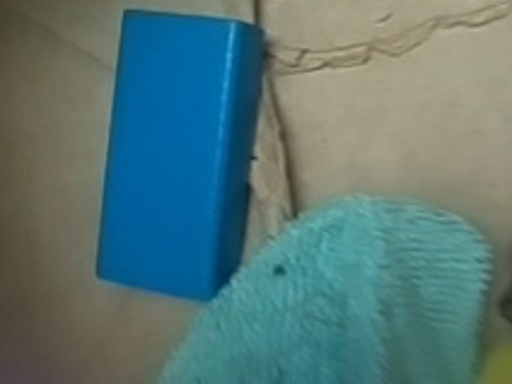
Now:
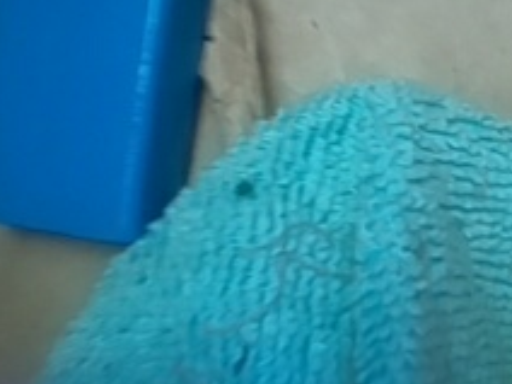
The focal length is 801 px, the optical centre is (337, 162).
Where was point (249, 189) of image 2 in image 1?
[282, 269]
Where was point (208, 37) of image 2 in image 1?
[253, 157]
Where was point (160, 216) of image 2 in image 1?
[227, 284]
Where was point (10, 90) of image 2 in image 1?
[128, 202]
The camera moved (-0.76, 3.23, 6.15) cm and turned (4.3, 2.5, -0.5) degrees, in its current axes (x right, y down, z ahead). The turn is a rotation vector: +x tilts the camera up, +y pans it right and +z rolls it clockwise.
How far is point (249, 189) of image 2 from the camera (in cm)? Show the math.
Match in image 1: (282, 269)
Lens distortion: small
Without the rotation = (282, 269) rotated by (-4.3, -2.5, 0.5) degrees = (245, 331)
Parallax in y = 331 - 189 = 142 px
Pixels from centre = 331 - 162 = 169 px
Depth = (focal length * move down - pixels from centre * move ahead) / parallax = (801 * 3.23 - 169 * 6.15) / 142 = (2587.23 - 1039.35) / 142 = 1547.88 / 142 = 10.9 cm
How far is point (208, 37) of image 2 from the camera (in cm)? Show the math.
Match in image 1: (253, 157)
Lens distortion: small
Without the rotation = (253, 157) rotated by (-4.3, -2.5, 0.5) degrees = (217, 216)
Parallax in y = 216 - 37 = 179 px
Pixels from centre = 216 - 162 = 54 px
Depth = (focal length * move down - pixels from centre * move ahead) / parallax = (801 * 3.23 - 54 * 6.15) / 179 = (2587.23 - 332.1) / 179 = 2255.13 / 179 = 12.6 cm
